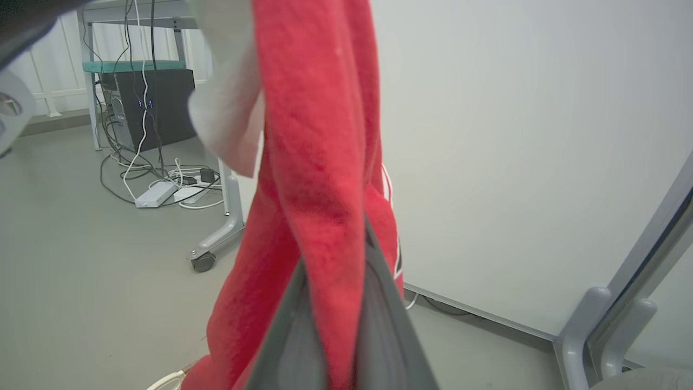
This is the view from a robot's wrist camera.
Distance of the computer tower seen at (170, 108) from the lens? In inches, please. ~70.0 inches.
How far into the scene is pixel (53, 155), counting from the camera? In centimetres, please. ~152.6 centimetres.
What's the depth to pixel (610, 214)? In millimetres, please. ~449 millimetres.
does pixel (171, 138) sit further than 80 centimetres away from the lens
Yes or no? Yes.
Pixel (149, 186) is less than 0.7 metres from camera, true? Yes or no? No.
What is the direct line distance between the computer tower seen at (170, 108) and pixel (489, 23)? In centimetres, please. ~198.2 centimetres.
